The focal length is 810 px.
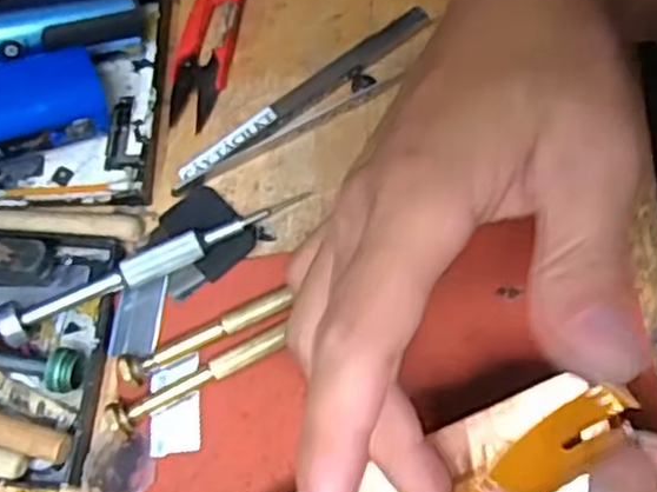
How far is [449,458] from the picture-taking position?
0.258 metres

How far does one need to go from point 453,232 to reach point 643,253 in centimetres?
14.8

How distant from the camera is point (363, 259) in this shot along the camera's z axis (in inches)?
7.81

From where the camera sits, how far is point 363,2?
1.185 feet

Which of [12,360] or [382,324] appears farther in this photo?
[12,360]

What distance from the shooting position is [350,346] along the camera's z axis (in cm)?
18.8

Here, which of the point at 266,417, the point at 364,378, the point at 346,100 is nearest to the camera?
the point at 364,378

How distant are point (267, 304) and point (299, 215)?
1.63 inches

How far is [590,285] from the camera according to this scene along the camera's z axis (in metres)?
0.188

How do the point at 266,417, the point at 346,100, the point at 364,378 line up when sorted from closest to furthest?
the point at 364,378 → the point at 266,417 → the point at 346,100

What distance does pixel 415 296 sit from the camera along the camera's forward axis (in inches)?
7.69

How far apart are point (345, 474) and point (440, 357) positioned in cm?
12.8

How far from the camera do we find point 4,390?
32.6 cm

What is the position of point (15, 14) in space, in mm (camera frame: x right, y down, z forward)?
(-129, -96, 337)

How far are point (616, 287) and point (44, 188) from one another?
25.2 cm

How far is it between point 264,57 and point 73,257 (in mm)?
119

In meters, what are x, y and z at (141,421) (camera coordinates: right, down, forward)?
(-0.070, 0.067, 0.312)

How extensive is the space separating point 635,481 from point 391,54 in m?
0.221

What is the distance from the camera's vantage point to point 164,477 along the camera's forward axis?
1.009 ft

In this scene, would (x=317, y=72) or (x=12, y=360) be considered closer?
(x=12, y=360)

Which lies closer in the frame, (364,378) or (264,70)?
(364,378)

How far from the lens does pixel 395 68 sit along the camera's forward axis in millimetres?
351

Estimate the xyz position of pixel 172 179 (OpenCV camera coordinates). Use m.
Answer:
(-0.066, -0.028, 0.348)
